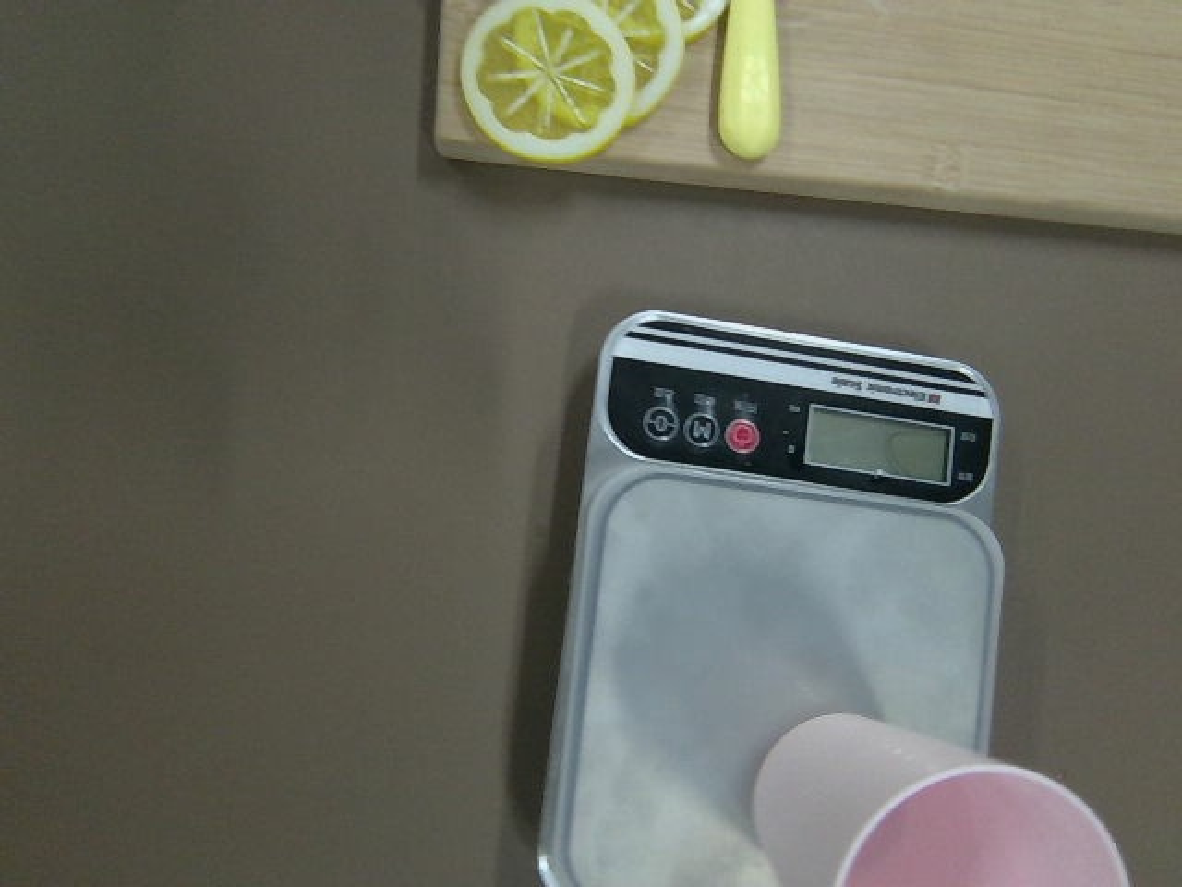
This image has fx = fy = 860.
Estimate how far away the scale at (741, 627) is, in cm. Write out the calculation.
True size ≈ 14.5 cm
Edges: (570, 594), (995, 647)
Size in the image = sqrt((995 - 570)^2 + (647 - 594)^2) = 428 px
Depth = focal length * true size / size in the image = 860 * 14.5 / 428 = 29.1 cm
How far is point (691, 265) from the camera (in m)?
0.323
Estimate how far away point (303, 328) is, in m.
0.305
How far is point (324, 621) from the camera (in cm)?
30.1
